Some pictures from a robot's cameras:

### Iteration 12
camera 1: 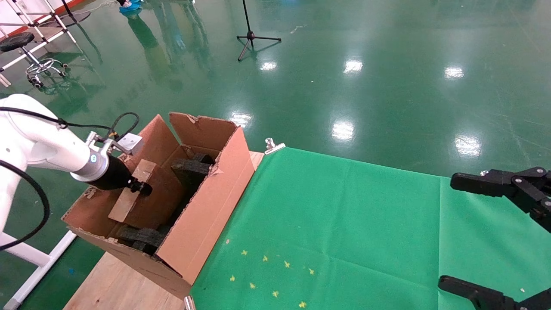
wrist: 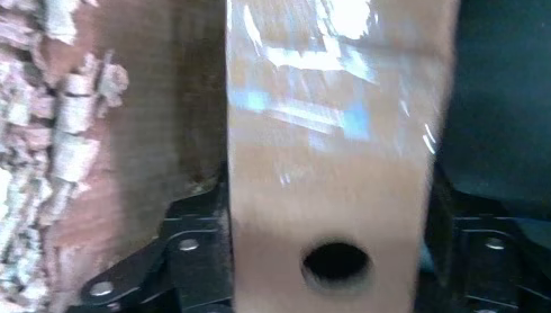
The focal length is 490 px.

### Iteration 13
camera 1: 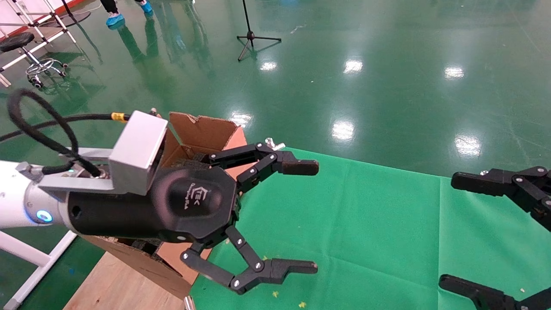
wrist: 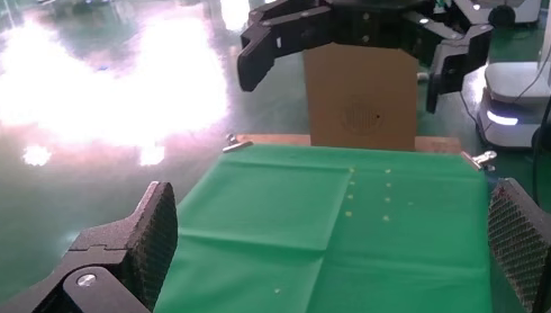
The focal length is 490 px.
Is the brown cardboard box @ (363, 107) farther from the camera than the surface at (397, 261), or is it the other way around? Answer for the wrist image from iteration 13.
The brown cardboard box @ (363, 107)
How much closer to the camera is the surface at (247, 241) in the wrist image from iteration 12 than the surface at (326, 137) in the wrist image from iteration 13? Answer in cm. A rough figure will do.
170 cm
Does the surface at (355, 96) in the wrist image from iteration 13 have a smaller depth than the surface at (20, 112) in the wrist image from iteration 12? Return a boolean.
False
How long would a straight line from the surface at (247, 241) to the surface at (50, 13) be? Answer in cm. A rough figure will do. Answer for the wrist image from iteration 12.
8 cm
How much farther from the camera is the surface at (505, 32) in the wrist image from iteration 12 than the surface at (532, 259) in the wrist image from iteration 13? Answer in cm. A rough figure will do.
15 cm
